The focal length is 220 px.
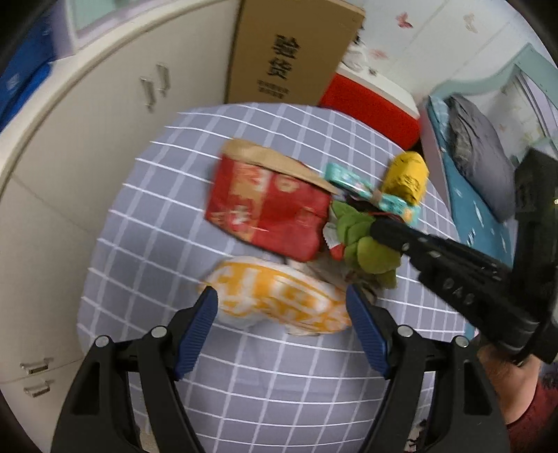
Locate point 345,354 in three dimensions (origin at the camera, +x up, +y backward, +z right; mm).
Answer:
(-132, -199, 70)

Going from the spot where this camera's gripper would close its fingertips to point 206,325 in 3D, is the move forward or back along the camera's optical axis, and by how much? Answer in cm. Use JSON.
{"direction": "back", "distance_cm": 3.6}

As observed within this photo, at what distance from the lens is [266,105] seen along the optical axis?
0.877ft

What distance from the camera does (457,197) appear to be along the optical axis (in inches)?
32.89

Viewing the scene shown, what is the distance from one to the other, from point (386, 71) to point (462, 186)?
0.944 metres

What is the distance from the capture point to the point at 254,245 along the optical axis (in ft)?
0.646

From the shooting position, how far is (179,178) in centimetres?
20.6

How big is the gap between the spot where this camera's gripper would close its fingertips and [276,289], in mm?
26

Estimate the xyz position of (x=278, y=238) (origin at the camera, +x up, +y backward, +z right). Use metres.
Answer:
(-0.005, -0.190, -0.002)

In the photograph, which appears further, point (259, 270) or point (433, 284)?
point (259, 270)

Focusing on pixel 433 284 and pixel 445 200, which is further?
pixel 445 200

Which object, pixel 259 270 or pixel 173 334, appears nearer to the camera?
pixel 173 334

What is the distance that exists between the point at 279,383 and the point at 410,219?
258 millimetres

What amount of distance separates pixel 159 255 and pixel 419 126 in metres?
1.575

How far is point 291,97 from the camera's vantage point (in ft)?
2.838

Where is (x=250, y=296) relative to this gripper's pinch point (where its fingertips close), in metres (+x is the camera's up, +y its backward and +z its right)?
(-0.012, -0.024, -0.023)

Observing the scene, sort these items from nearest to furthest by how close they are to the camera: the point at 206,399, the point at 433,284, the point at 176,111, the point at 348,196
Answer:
the point at 433,284 → the point at 206,399 → the point at 348,196 → the point at 176,111

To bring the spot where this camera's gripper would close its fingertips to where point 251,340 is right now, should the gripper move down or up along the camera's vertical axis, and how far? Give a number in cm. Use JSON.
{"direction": "down", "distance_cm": 6.6}

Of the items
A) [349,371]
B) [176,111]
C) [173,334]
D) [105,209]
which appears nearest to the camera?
[173,334]

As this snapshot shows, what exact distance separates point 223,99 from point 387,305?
3.790ft

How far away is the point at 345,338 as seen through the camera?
204 millimetres

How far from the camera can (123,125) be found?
354mm

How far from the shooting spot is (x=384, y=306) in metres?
0.227

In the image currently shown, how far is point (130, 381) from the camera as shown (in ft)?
0.434

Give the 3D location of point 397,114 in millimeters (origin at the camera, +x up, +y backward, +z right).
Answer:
(756, -1060, 742)

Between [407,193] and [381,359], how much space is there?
0.778 feet

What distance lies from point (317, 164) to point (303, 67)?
75.0 cm
